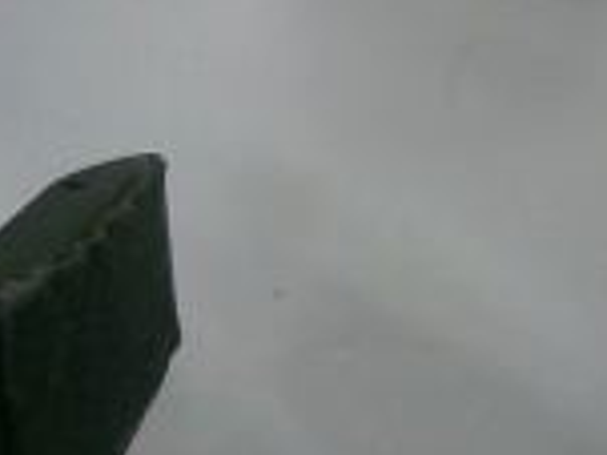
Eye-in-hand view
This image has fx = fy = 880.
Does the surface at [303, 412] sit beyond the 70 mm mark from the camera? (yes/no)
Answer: yes
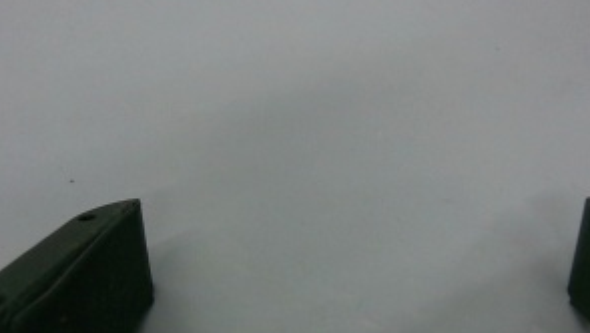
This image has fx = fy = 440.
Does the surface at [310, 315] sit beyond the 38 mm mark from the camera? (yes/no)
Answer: yes
